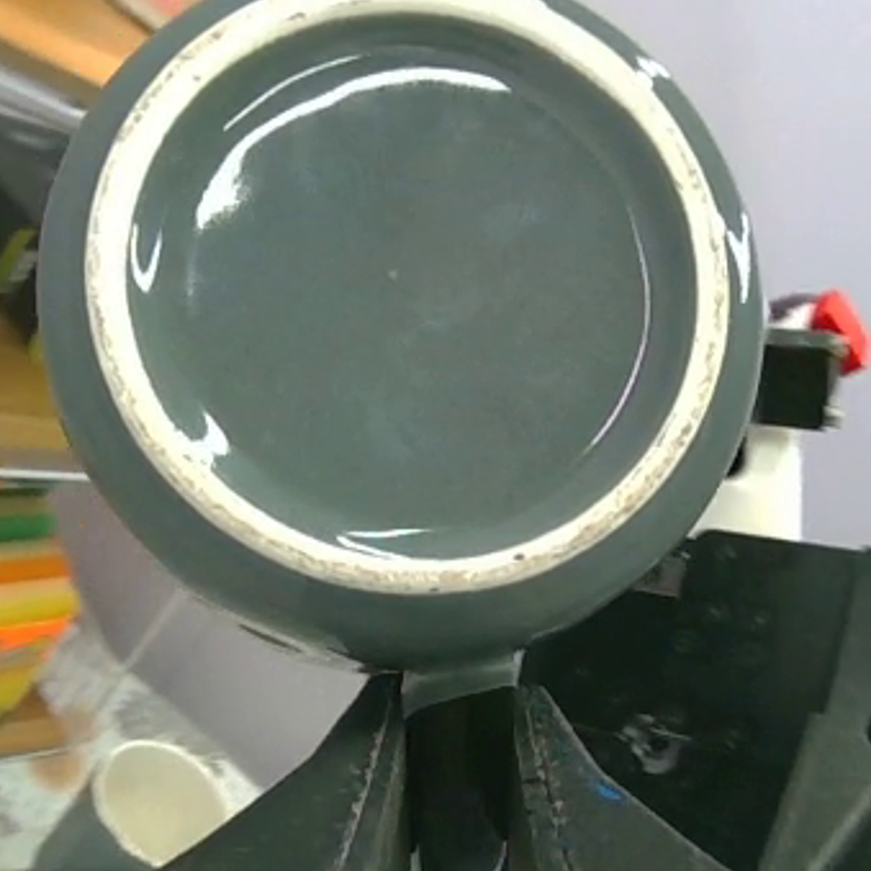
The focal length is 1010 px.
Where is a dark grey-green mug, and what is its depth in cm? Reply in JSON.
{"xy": [402, 312], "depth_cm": 11.2}
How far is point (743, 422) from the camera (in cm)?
11.6
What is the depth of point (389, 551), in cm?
11.0
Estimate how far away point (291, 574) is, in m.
0.108
